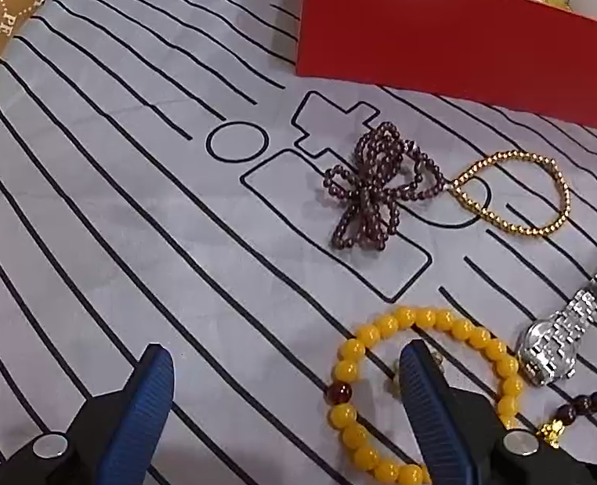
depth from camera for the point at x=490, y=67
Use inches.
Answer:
8.4 inches
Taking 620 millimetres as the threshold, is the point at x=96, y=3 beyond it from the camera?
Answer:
no
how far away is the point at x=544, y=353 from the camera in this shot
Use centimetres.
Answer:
15.5 centimetres
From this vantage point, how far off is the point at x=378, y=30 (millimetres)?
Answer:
204 millimetres
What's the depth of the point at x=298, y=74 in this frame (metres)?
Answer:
0.230 metres
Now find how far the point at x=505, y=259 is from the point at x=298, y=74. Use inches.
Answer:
5.2 inches
